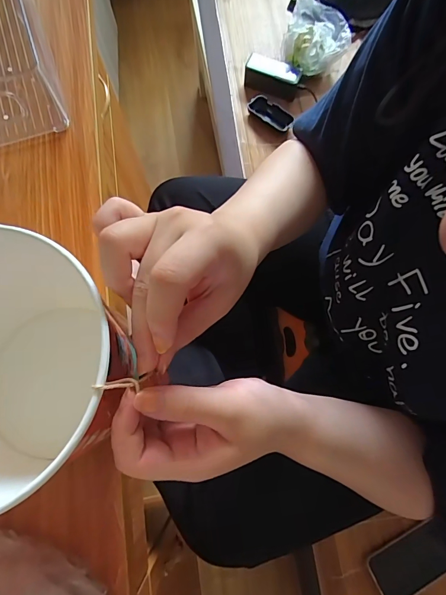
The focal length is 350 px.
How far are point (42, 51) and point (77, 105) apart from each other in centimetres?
11.6

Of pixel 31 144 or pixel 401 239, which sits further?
pixel 31 144

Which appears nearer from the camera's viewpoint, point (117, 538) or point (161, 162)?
point (117, 538)

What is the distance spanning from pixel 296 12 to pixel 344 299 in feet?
2.383

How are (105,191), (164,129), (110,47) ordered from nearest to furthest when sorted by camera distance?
(105,191), (164,129), (110,47)

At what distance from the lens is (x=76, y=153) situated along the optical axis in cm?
39.3

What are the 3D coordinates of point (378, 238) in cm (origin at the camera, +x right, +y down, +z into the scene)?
(14.6, -5.5, 32.7)

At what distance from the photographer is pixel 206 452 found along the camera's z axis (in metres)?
0.213

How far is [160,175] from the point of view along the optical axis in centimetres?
126.6

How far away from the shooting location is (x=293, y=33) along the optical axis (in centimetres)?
75.5

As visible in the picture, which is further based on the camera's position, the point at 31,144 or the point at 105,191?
the point at 105,191

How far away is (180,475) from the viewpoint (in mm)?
211

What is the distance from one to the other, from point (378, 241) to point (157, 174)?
42.35 inches

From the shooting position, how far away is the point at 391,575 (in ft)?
1.797

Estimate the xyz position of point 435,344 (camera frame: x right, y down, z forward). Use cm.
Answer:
(18.4, 4.1, 30.1)

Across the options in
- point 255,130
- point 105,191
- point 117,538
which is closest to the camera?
point 117,538

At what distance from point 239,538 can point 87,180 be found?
0.450 metres

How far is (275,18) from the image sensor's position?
88.8cm

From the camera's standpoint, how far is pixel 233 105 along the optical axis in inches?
31.43

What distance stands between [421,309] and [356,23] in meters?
0.874

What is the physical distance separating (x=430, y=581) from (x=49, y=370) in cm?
64.2

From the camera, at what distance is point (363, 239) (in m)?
0.340

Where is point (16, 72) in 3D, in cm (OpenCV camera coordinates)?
(-24.6, -26.9, 42.8)
